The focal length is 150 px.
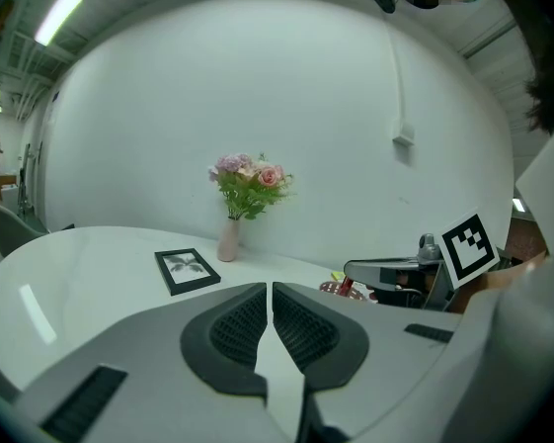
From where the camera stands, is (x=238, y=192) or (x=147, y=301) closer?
(x=147, y=301)

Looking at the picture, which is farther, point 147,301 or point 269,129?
point 269,129

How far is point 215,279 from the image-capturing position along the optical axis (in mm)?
322

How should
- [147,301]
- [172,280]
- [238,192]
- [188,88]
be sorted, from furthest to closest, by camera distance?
[188,88] > [238,192] > [172,280] > [147,301]

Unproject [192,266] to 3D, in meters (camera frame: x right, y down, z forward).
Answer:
(-0.212, 0.116, 0.337)

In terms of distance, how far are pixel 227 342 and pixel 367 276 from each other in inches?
6.97

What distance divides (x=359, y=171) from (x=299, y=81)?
1.380ft

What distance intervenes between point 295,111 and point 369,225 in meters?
0.518

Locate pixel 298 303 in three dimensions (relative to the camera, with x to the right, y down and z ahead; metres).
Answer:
(0.013, 0.047, 0.081)

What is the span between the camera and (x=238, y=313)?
0.075m

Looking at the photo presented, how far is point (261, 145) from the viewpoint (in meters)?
0.485

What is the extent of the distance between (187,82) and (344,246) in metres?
0.957

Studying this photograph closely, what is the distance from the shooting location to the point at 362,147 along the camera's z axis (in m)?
0.487

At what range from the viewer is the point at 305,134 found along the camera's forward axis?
0.479 metres

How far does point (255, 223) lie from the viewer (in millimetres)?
536

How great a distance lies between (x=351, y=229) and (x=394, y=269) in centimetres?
42.3

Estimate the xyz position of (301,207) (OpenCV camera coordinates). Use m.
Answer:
(0.088, -0.051, 0.525)

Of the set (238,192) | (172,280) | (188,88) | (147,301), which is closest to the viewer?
(147,301)

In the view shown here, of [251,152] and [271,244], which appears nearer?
[251,152]

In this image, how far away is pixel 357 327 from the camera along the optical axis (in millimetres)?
55

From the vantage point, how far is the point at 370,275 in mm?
167

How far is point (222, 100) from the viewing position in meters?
0.450

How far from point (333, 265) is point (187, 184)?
652mm
